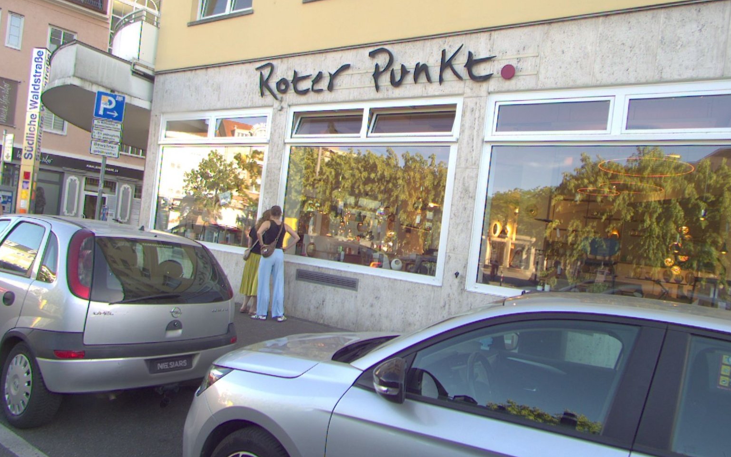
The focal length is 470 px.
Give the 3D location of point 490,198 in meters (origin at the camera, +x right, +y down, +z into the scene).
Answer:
(1.78, -0.41, 6.65)

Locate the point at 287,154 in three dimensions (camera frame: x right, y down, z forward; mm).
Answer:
(-1358, -1249, 8382)

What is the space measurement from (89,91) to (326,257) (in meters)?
5.66

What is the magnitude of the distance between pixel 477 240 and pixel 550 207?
5.75 metres

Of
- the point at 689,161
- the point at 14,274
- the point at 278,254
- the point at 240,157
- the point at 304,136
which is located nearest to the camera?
the point at 14,274

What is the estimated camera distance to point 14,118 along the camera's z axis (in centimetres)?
2333

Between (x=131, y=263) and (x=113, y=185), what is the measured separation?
84.5 feet

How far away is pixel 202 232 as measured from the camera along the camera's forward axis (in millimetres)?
11412

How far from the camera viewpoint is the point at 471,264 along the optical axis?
6370 mm

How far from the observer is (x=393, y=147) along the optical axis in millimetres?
7348

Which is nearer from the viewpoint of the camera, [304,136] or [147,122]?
[304,136]

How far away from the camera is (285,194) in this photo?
832 cm

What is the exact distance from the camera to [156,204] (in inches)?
404

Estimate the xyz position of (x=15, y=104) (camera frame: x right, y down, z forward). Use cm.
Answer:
(-1661, -563, 2339)

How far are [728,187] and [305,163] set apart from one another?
9040mm

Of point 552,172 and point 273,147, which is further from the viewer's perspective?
point 552,172

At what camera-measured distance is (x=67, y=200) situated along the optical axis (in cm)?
2464

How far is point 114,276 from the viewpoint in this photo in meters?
3.67

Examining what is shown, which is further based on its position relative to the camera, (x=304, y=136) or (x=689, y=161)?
(x=304, y=136)

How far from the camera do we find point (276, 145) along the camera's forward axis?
332 inches

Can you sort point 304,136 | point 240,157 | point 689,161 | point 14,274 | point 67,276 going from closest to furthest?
point 67,276, point 14,274, point 689,161, point 304,136, point 240,157

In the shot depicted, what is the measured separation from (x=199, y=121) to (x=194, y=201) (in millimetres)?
1750

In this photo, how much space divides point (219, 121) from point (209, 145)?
49cm
